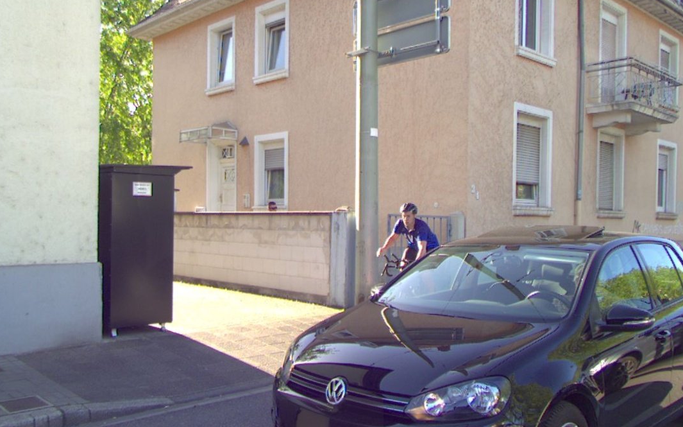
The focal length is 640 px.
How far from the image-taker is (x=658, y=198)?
19.9 meters

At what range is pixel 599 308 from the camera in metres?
4.65

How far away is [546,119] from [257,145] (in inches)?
275

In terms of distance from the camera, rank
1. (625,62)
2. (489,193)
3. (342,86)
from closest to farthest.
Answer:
(489,193) < (342,86) < (625,62)

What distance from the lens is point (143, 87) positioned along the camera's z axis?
29.1m

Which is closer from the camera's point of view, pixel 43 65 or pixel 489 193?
pixel 43 65

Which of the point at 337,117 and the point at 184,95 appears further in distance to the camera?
the point at 184,95

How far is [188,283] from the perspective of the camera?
12429 mm

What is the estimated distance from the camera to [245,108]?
17088mm

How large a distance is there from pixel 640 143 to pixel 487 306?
15.1 meters

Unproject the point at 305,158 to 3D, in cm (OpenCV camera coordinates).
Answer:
(-91, -128, 1554)

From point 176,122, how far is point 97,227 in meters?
12.8

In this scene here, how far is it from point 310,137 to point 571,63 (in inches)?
244

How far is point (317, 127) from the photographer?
1527cm

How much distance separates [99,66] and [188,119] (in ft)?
40.3

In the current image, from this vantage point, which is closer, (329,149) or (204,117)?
(329,149)

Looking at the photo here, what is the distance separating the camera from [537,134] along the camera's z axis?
14.9 m

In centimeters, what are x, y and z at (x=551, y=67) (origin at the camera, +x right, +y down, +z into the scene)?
(456, -310, 1485)

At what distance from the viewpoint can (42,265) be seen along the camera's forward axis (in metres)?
6.39

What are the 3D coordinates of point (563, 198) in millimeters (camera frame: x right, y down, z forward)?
(5010, -329, 15399)

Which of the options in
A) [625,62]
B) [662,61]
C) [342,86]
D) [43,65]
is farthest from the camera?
[662,61]

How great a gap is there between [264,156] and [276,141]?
58cm

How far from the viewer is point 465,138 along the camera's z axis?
12.6 metres
